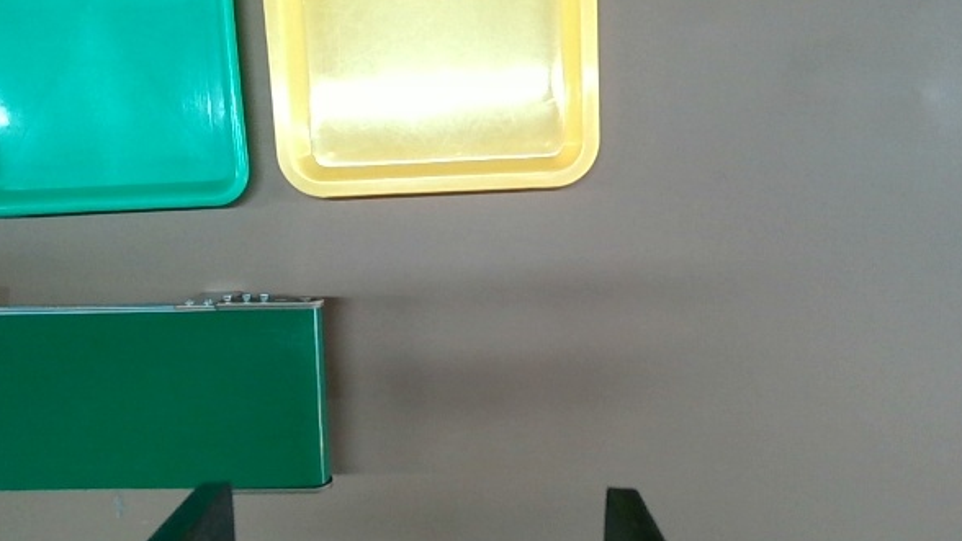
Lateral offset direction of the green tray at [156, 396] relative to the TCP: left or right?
left
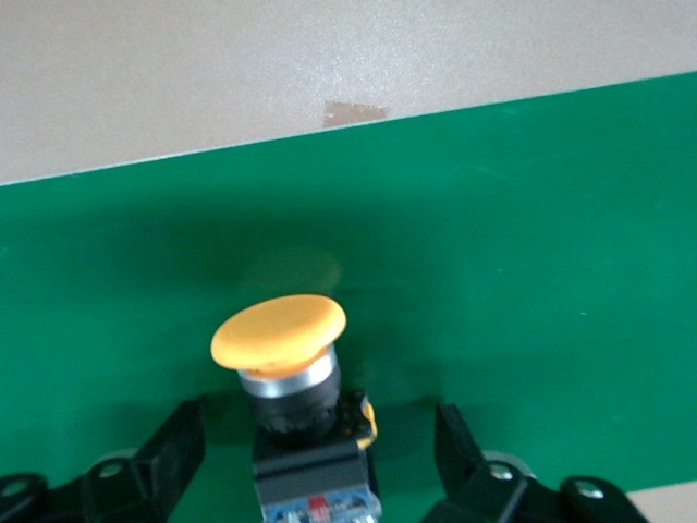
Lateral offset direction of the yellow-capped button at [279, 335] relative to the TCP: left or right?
left
